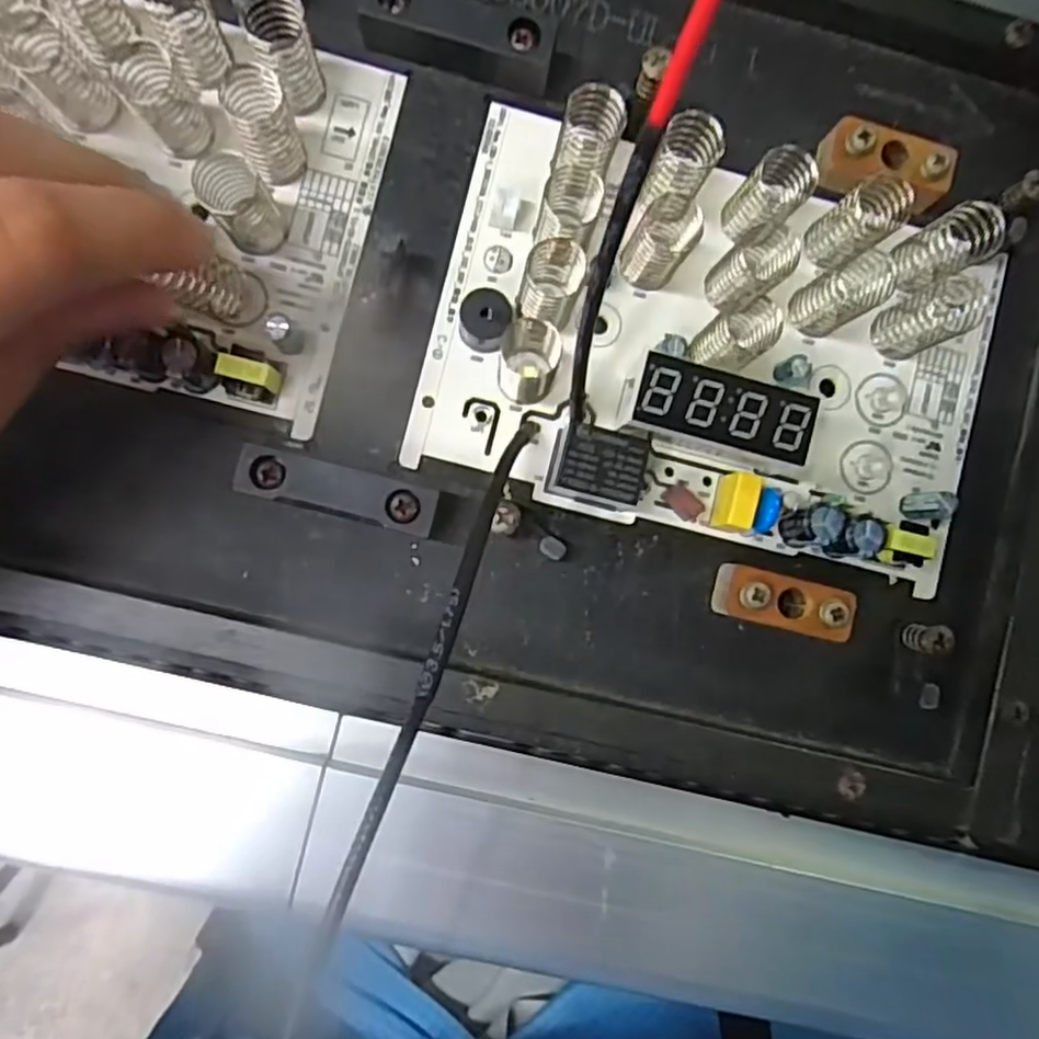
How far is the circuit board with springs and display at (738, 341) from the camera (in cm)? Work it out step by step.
Endpoints: (447, 266), (977, 404)
Real size ≈ 12.8 cm
Apparent size = √((977 - 447)² + (404 - 266)²) = 548 px
Focal length ≈ 720 px
Depth = focal length × real size / apparent size = 720 × 12.8 / 548 = 16.8 cm
